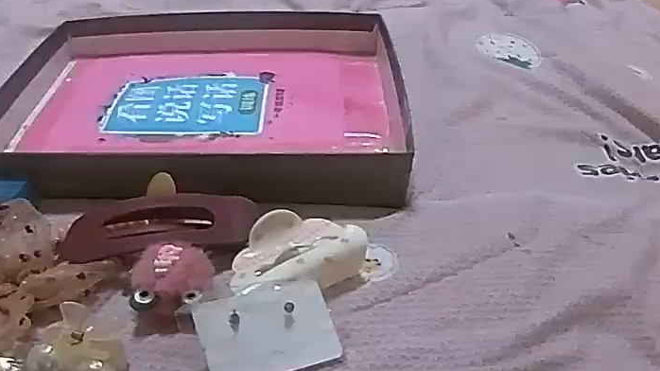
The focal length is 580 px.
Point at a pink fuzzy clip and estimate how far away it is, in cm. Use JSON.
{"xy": [171, 273], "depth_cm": 28.0}
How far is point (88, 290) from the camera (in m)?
0.306
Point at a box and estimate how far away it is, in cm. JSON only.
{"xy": [271, 107], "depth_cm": 43.7}
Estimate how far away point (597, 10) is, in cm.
56.2
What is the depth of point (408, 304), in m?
0.284
